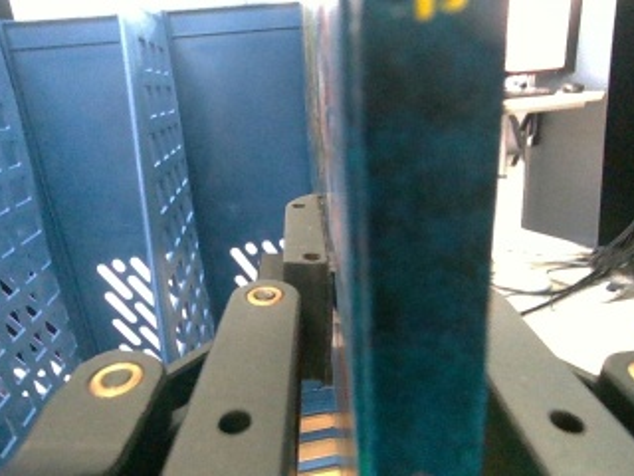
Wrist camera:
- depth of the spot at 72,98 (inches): 9.2
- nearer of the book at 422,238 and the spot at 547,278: book at 422,238
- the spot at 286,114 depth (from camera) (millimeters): 255
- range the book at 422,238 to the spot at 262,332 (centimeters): 3.3
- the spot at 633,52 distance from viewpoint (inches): 50.6
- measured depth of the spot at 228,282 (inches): 11.3
